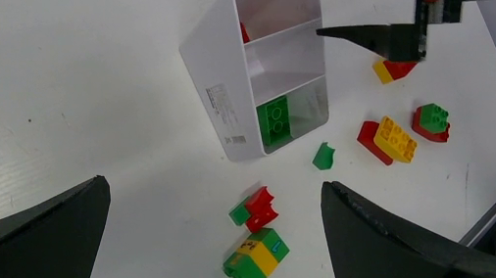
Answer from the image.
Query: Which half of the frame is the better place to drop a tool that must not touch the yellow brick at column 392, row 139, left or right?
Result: Left
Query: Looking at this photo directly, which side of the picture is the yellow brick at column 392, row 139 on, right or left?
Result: Right
